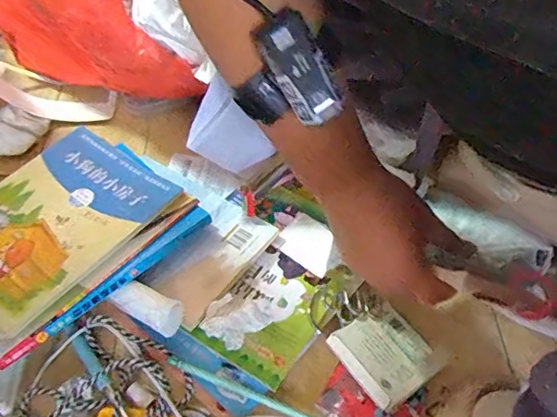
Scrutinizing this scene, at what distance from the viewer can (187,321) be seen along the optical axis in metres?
0.502

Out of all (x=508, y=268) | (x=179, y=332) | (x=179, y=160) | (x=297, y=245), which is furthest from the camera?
(x=179, y=160)

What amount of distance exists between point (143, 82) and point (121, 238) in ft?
0.695

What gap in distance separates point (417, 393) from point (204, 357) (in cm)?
20.3

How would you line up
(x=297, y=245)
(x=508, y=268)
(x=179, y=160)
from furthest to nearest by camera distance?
1. (x=179, y=160)
2. (x=297, y=245)
3. (x=508, y=268)

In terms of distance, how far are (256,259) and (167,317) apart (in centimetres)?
11.8

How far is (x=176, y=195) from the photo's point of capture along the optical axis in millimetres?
557

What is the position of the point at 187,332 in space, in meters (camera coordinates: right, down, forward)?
(-0.088, 0.119, 0.503)

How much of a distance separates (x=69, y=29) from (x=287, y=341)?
43.0 centimetres

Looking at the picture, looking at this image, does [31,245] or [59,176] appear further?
[59,176]

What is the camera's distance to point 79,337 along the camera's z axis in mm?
491

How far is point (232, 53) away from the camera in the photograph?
1.198 feet

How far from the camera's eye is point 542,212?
1.750ft

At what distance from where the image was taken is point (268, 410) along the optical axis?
477 mm

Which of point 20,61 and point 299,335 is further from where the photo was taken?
point 20,61

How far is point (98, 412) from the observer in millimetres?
456

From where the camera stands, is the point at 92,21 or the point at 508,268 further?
the point at 92,21

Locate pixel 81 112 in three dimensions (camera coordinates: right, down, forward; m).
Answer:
(-0.279, -0.137, 0.740)

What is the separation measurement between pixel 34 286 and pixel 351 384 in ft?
1.015

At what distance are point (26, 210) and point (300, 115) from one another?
0.346 m

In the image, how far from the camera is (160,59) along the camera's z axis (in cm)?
59.1

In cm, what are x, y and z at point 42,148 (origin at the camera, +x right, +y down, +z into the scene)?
(-29.8, -7.6, 65.7)

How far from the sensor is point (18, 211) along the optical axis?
0.543 metres
